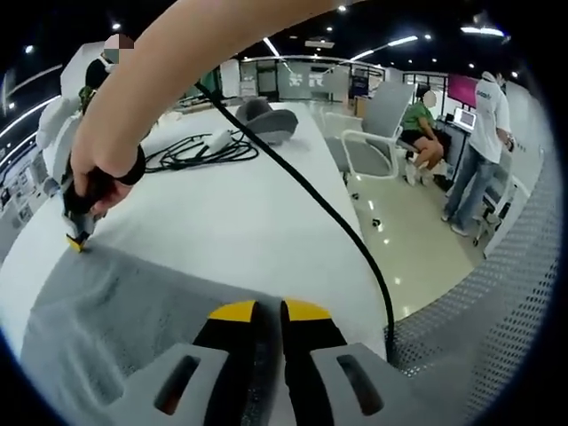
When point (324, 296) and point (376, 233) are compared by camera distance, the farther is point (376, 233).
Measured from the camera, point (396, 162) is 83cm away.
Point (350, 199) has a depth from the camera of 23cm.
A straight line from point (138, 282) to point (376, 233) would be 143cm long.
In the real scene, point (350, 199) and point (169, 320) are separated by 23cm, point to point.
From the look of it, point (138, 282) is 13cm from the camera.
The photo places point (169, 320) at a depth of 11cm.
Seen from the camera, point (280, 61) lies at a depth of 435cm.
